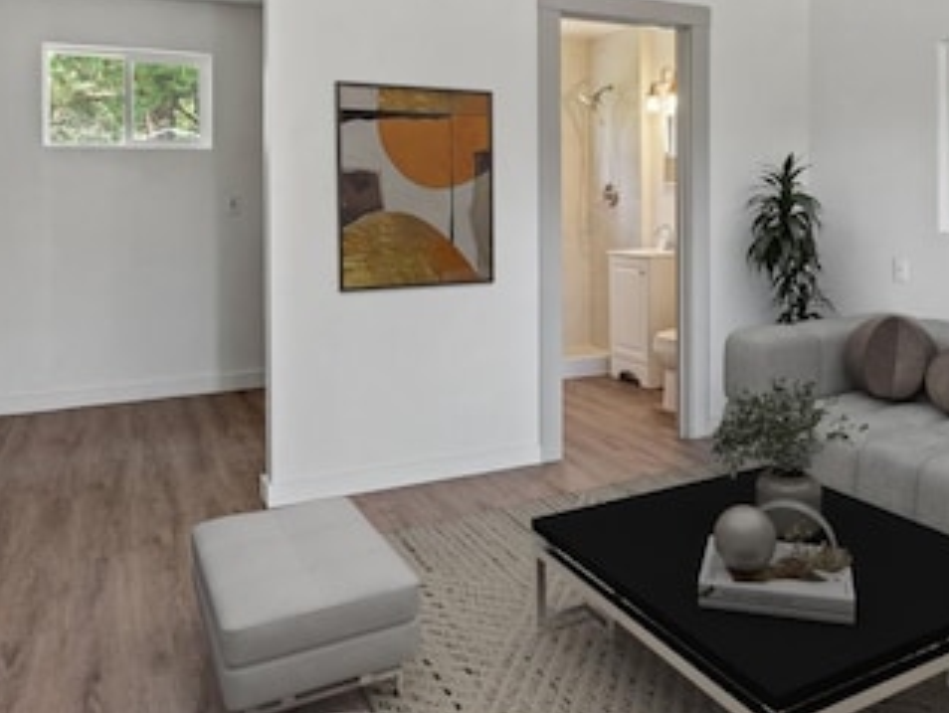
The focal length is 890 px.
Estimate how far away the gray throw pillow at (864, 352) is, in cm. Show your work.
Endpoints: (882, 315), (869, 397)
Physical size ≈ 38.9 cm
Size in pixels = √((882 - 869)² + (397 - 315)²) = 83 px
Distance = focal length × physical size / size in pixels = 890 × 38.9 / 83 = 417.1 cm
